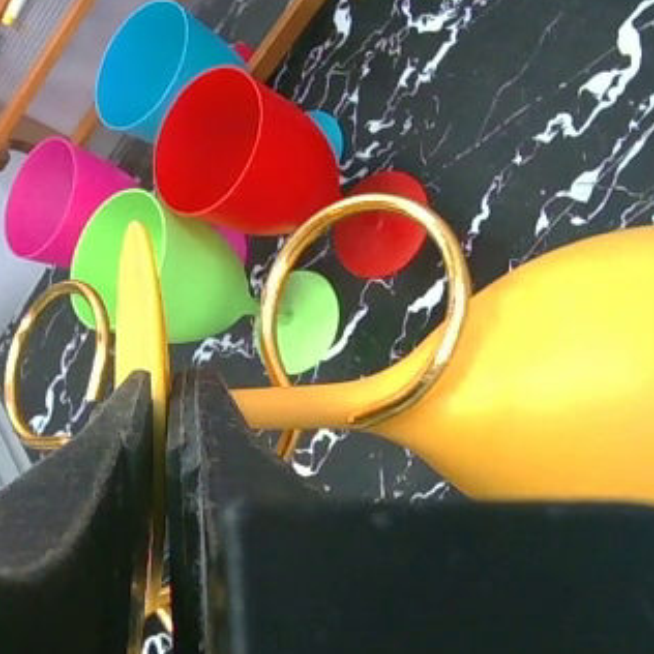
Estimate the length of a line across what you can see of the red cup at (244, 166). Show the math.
Actual span: about 7.4 cm
Opposite edges: (208, 220), (288, 102)
Span in the image = sqrt((288 - 208)^2 + (220 - 102)^2) = 143 px
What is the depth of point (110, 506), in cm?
9.1
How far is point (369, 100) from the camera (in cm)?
57.9
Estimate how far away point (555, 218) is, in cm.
46.2
